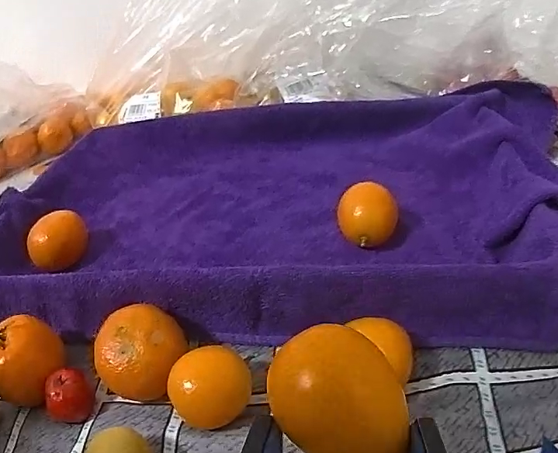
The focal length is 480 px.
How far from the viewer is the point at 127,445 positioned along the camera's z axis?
0.155 m

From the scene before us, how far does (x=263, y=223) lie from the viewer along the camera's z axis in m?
0.287

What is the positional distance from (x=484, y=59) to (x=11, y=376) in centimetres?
38.7

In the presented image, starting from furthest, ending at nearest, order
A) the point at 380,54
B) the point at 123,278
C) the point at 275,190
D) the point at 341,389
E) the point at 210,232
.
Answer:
the point at 380,54
the point at 275,190
the point at 210,232
the point at 123,278
the point at 341,389

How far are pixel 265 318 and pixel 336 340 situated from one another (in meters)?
0.098

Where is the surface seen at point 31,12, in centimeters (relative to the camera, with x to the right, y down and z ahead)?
(-31.0, -27.5, 49.5)

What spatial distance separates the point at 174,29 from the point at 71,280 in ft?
1.030

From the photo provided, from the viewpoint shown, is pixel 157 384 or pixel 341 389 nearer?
pixel 341 389

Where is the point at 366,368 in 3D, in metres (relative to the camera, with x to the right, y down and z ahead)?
(0.019, 0.031, 0.101)

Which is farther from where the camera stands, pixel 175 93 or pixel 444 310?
pixel 175 93

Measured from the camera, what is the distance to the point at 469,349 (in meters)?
0.185

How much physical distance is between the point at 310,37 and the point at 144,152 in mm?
168

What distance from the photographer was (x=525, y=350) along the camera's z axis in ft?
0.585

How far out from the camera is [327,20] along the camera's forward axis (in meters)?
0.383

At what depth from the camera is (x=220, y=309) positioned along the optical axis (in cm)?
20.3

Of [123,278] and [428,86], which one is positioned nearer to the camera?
[123,278]

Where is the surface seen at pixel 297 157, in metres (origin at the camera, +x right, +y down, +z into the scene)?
(0.013, -0.051, 0.354)

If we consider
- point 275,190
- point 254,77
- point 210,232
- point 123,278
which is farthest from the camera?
point 254,77

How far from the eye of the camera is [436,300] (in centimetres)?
18.2

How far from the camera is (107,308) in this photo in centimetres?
21.3

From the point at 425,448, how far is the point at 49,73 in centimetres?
60.5

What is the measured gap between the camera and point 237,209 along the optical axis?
0.306 m
